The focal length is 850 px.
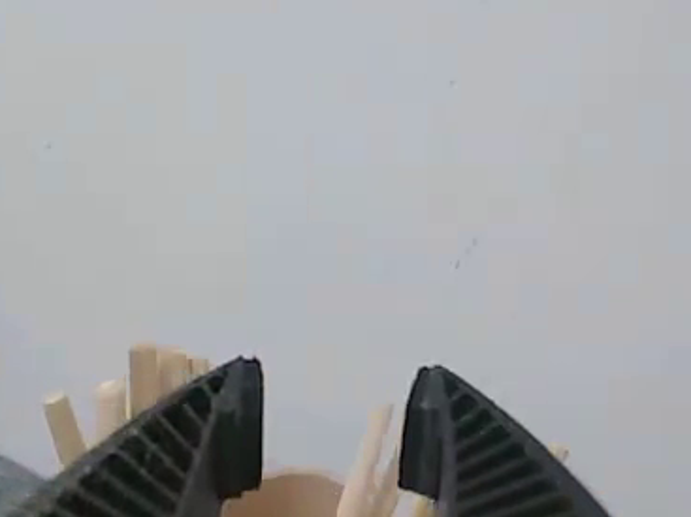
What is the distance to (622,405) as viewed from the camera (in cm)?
38.2

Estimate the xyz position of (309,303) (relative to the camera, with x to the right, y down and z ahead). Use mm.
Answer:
(-18, 23, 436)

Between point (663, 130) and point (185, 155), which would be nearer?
point (663, 130)

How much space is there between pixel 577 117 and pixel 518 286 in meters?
0.080

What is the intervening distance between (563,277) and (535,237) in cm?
2.1

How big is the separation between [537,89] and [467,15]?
0.151ft

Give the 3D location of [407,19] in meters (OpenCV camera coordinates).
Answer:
(0.029, -0.111, 0.392)

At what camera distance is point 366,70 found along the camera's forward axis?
405 mm

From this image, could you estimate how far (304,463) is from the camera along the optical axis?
1.483 feet

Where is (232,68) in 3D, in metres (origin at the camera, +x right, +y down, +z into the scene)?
(-0.058, -0.098, 0.434)

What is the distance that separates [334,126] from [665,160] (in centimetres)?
15.3

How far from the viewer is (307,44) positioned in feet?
1.361

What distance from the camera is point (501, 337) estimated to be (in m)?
0.398

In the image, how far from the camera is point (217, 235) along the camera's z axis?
454mm

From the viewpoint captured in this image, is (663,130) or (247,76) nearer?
(663,130)

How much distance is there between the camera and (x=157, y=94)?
45.6 cm

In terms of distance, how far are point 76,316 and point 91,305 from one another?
14mm

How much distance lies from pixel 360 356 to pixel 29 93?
0.251 m

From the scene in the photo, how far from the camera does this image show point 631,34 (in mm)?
355

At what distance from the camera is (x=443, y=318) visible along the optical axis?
408mm
